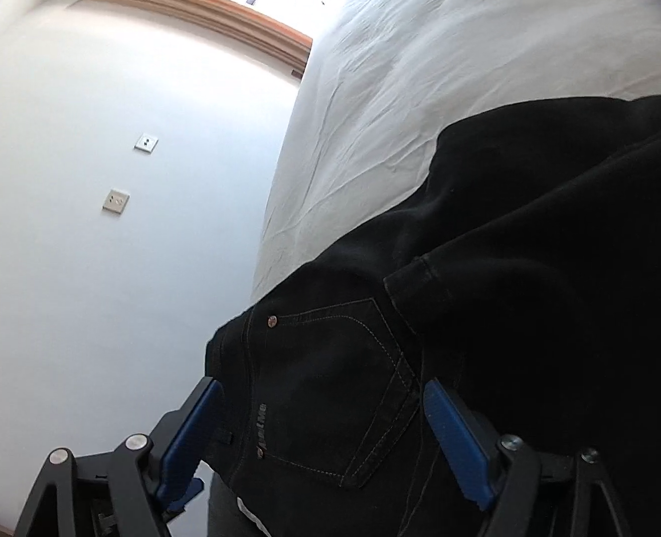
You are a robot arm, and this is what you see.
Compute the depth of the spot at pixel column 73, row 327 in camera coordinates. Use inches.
Approximately 28.6 inches.
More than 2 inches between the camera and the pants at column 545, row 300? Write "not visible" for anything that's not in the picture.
yes
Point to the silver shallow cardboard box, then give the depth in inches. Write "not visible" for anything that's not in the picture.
not visible
